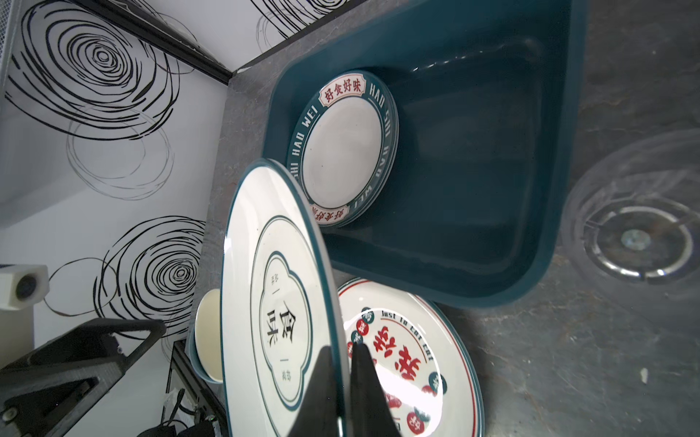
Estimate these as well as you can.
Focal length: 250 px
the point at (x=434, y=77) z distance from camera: 279 mm
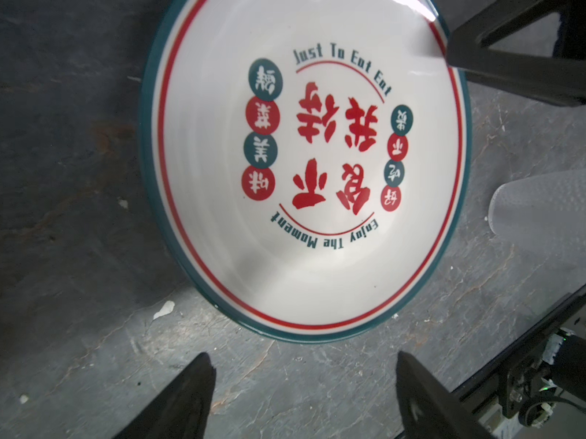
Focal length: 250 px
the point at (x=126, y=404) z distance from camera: 131 mm
